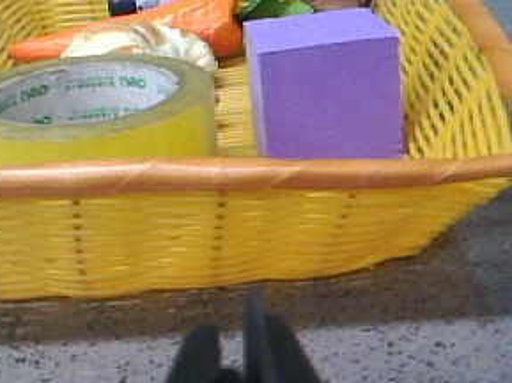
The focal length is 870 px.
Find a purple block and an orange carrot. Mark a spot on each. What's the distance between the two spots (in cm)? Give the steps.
Purple block: pixel (325, 71), depth ≈ 36.2 cm
Orange carrot: pixel (206, 11), depth ≈ 52.5 cm
Difference in the image plane ≈ 7.3 cm
Depth difference = 52.5 - 36.2 = 16.3 cm
Total distance = √(difference in the image plane² + depth difference²) = √(7.3² + 16.3²) = 17.9 cm
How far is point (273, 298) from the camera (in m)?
0.31
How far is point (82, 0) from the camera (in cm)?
60.7
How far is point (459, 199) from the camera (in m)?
0.28
